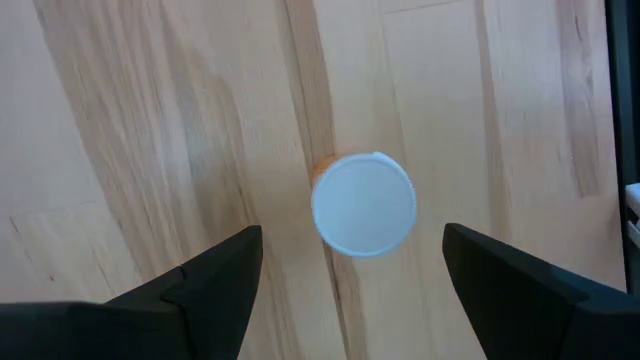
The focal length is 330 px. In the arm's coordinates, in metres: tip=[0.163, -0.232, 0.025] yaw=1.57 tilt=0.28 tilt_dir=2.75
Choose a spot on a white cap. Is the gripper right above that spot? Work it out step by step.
White cap: pixel (363, 198)
Spot straight below the gripper: (339, 220)
Gap right in the picture ~ -0.003 m
Gap up in the picture ~ 0.018 m
Picture right, in the arm's axes = (cos(yaw), sin(yaw)) = (cos(1.57), sin(1.57)) = (0.001, 1.000)
Picture up, in the arm's axes = (-sin(yaw), cos(yaw)) = (-1.000, 0.001)
Move = gap right * picture right + gap up * picture up = -0.003 * (0.001, 1.000) + 0.018 * (-1.000, 0.001) = (-0.018, -0.003) m
Target = tip + move = (0.163, -0.232) + (-0.018, -0.003) = (0.145, -0.235) m
Distance to move = sqrt((-0.018)**2 + (-0.003)**2) = 0.018 m
Lined up (within 0.02 m)? 0.018 < 0.02, so yes
